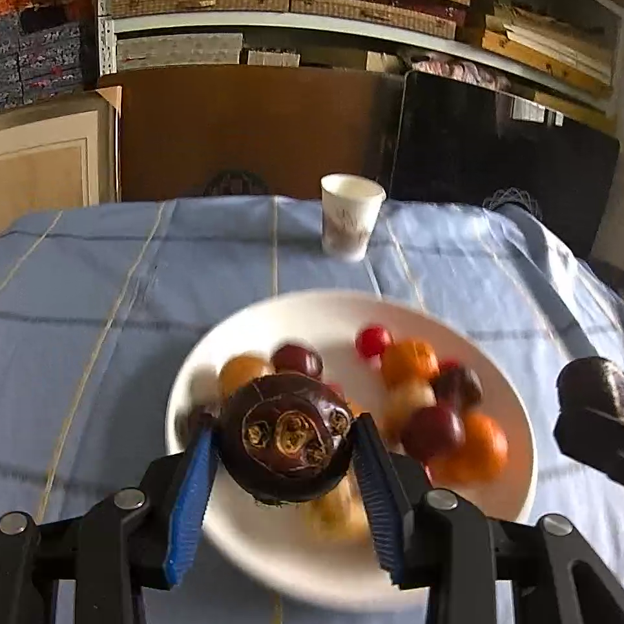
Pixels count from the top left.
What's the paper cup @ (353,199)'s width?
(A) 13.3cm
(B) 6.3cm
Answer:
(B)
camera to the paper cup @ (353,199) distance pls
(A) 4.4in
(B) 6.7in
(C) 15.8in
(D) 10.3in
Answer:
(C)
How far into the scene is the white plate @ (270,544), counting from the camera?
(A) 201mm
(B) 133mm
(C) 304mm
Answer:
(A)
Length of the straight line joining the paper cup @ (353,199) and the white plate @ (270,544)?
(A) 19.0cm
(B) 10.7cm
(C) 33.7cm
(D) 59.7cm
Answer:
(C)
